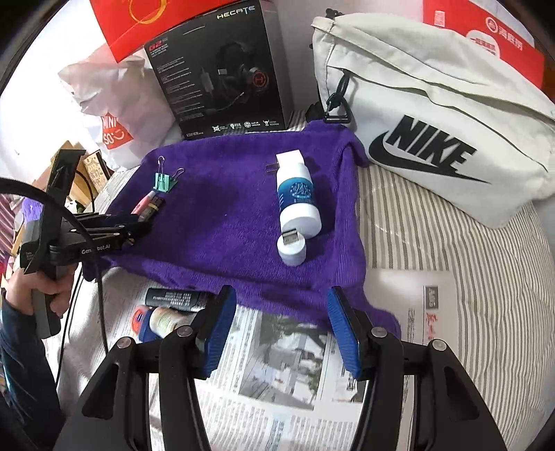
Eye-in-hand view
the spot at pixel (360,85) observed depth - 172 mm
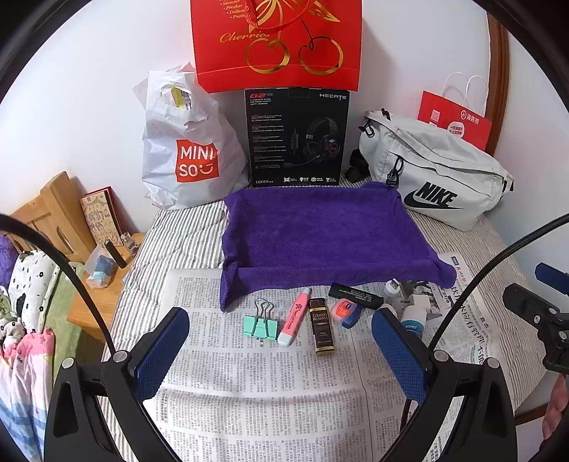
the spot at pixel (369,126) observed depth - 417 mm
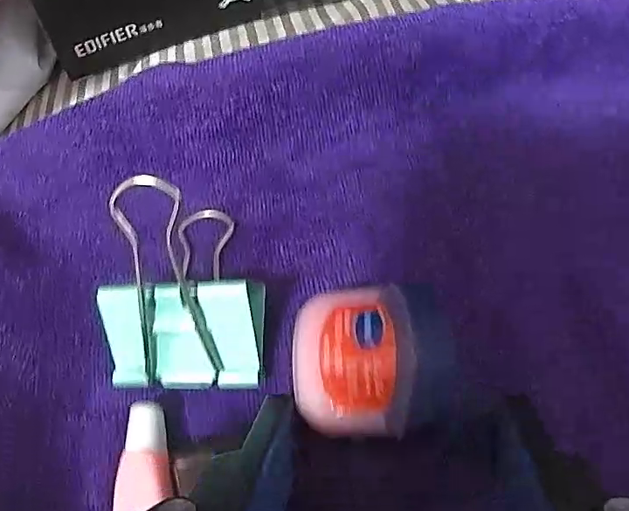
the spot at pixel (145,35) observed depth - 208 mm
